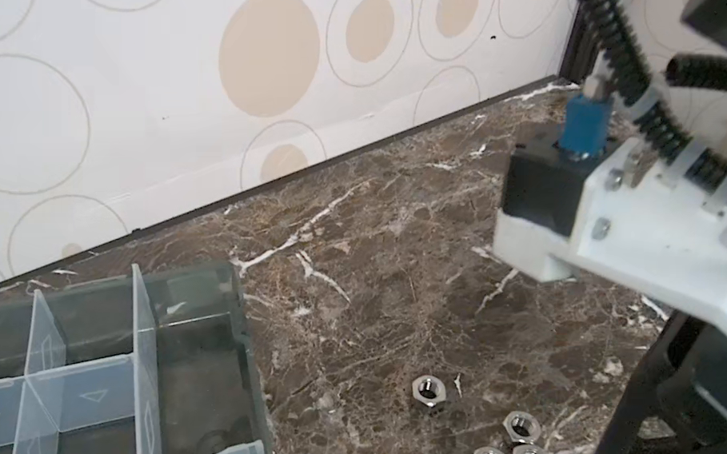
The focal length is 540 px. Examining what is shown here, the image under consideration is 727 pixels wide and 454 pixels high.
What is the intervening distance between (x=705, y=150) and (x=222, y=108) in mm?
432

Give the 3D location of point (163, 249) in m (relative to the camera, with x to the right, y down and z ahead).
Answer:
(-0.176, 0.020, 0.459)

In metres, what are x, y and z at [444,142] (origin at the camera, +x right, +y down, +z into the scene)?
(0.083, -0.080, 0.601)

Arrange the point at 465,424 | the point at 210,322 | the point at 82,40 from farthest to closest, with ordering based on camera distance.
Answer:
the point at 82,40 → the point at 210,322 → the point at 465,424

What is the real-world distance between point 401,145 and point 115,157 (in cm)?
28.7

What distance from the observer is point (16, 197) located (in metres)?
0.434

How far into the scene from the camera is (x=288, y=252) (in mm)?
461

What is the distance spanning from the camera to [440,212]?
51.0 centimetres

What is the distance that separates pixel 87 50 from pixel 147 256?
0.515 ft

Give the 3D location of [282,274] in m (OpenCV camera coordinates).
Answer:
(-0.068, 0.038, 0.441)

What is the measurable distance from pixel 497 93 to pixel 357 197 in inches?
11.82

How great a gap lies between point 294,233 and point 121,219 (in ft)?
0.549

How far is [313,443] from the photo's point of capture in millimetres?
325

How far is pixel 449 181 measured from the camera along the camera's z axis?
546 mm

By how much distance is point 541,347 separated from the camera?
0.392m

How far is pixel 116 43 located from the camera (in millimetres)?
435

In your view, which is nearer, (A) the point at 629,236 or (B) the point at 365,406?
(A) the point at 629,236

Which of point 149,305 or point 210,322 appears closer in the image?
point 149,305

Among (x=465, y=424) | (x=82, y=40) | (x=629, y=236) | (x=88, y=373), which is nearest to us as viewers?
(x=629, y=236)

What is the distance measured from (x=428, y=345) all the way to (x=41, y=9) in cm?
36.2

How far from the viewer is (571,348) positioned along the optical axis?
393 mm

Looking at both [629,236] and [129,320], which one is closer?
[629,236]

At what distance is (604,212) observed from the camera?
18.3 centimetres
